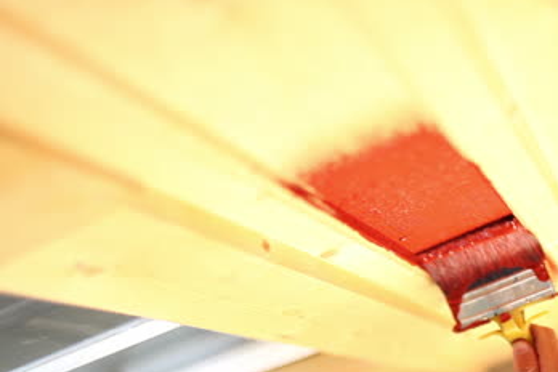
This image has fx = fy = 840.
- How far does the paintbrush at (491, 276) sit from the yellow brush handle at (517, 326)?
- ~67mm
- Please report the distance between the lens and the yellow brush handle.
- ~776mm
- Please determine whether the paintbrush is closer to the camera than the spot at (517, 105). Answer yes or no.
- no
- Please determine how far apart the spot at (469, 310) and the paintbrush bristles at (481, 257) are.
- ~60mm
